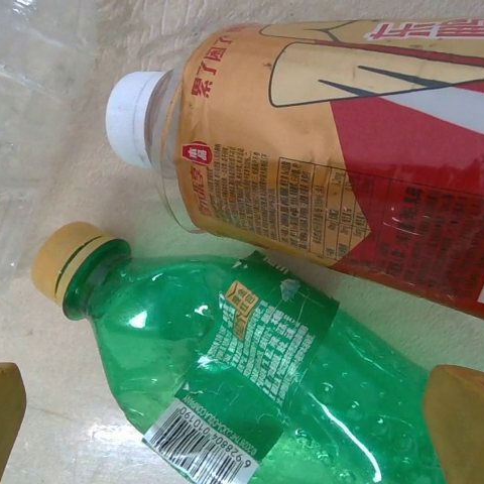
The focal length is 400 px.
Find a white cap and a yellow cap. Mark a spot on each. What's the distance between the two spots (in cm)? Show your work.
White cap: pixel (129, 100), depth ≈ 11.3 cm
Yellow cap: pixel (76, 241), depth ≈ 12.8 cm
Gap across the image ≈ 4.5 cm
Depth gap = 12.8 − 11.3 = 1.5 cm
Straight-line distance = √(gap across the image² + depth gap²) = √(4.5² + 1.5²) = 4.7 cm
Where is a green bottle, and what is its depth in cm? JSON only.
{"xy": [241, 372], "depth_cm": 11.1}
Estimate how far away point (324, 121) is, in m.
0.075
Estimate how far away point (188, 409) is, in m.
0.108
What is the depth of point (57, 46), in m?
0.152
